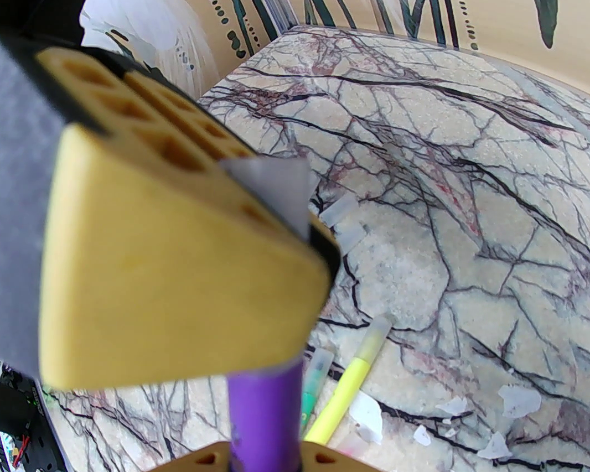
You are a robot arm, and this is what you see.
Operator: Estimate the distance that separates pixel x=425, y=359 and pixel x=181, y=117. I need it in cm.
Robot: 23.9cm
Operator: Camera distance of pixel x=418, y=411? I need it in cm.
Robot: 22.5cm
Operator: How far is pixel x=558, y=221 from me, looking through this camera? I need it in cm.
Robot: 26.1cm
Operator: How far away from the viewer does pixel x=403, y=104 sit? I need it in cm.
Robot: 40.4cm
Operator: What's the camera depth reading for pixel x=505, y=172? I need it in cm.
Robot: 30.7cm
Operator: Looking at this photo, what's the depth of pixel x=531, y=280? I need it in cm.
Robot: 24.5cm
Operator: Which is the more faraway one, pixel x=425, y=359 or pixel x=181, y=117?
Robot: pixel x=425, y=359
